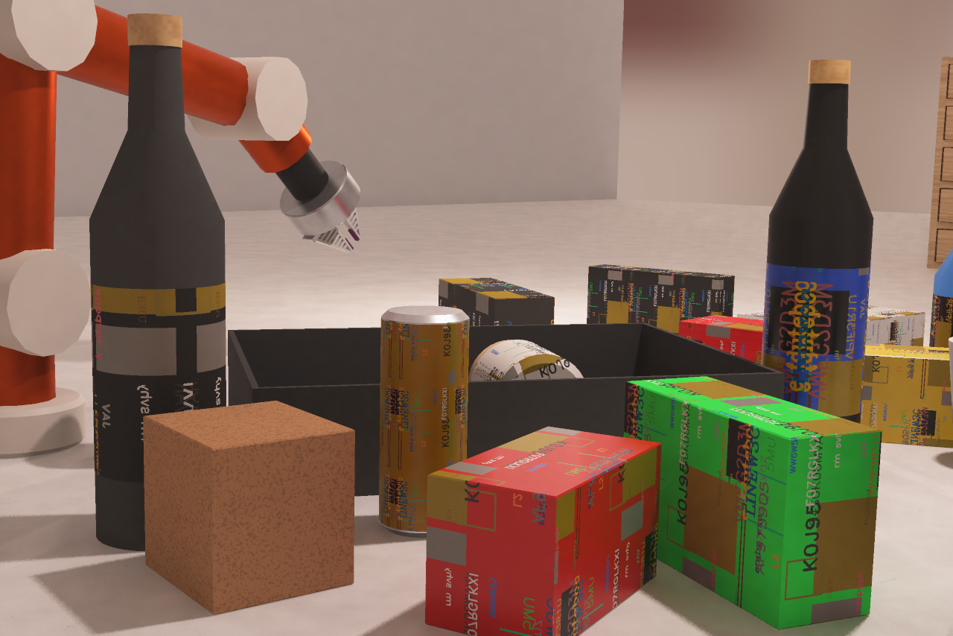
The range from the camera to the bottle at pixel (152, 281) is 26.5 in.
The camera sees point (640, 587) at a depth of 25.7 in.
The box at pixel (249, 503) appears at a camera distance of 23.8 in.
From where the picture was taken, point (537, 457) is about 24.4 in away.
